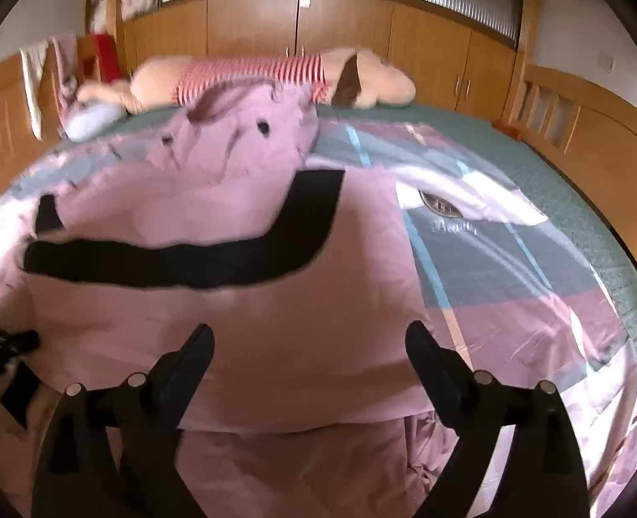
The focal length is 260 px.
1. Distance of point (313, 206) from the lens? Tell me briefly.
8.5 in, roughly.
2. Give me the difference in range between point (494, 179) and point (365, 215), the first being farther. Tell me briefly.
By about 7.7 in.
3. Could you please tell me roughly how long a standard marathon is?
About 42.2 kilometres
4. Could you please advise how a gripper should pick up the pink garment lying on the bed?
Pinch a fold of fabric gently
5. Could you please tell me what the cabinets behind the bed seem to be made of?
Wood
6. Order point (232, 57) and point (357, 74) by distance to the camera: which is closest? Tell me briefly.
Point (357, 74), I think.
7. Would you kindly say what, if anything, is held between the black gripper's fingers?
Nothing appears to be held
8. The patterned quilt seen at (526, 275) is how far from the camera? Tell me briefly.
That's 9.7 in.
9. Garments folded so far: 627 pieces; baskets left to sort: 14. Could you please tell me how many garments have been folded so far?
627 pieces
